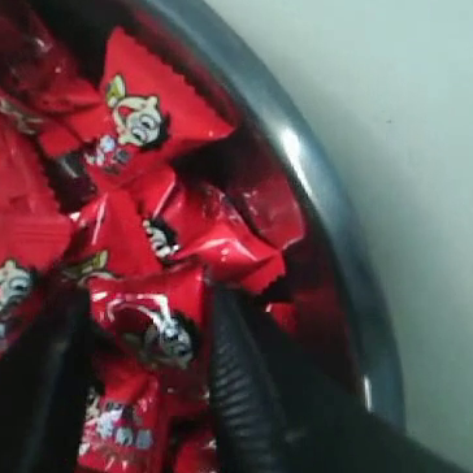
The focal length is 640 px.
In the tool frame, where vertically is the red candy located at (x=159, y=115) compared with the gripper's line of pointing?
36 mm up
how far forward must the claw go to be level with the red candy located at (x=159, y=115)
22 mm
